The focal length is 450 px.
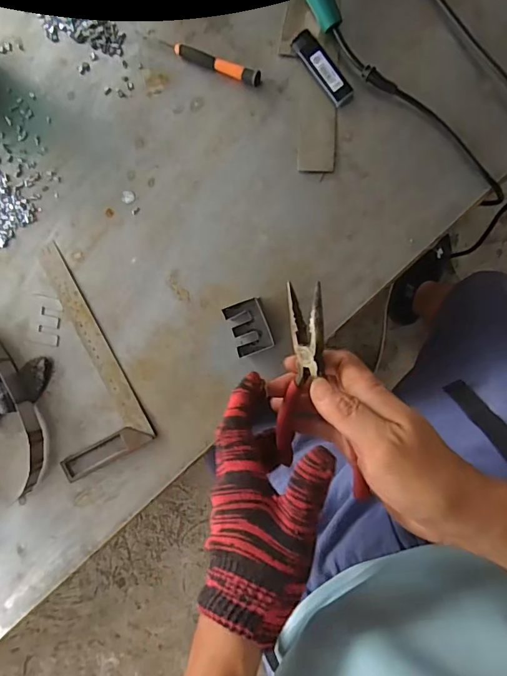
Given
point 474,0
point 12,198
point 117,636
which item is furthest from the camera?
point 117,636

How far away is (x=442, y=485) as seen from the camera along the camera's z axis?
0.26m

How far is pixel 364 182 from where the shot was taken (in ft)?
1.53

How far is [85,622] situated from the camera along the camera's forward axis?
135.9cm

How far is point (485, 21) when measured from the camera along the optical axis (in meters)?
0.44

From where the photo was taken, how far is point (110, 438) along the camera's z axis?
1.663 ft

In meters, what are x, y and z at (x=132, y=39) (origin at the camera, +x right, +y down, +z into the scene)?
(-0.132, -0.323, 0.488)

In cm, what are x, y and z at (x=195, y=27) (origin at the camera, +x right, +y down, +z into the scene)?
(-6.2, -33.2, 48.0)

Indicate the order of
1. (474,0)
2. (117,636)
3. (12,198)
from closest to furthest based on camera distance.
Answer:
(474,0) → (12,198) → (117,636)

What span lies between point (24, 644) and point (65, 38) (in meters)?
1.61

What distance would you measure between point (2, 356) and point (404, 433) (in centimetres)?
44.8

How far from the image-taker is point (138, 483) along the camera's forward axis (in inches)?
20.12

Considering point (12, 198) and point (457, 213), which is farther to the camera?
point (12, 198)

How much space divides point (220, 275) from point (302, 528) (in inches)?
11.25

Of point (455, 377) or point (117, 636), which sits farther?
point (117, 636)

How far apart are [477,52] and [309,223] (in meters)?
0.23

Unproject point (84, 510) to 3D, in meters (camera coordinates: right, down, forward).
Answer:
(-0.195, 0.200, 0.521)

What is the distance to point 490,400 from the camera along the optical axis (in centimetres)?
48.8

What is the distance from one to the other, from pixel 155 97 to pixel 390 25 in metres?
0.25

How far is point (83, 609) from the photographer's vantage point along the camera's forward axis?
135.2cm

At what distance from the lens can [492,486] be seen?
0.26 meters

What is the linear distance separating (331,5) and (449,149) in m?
0.18
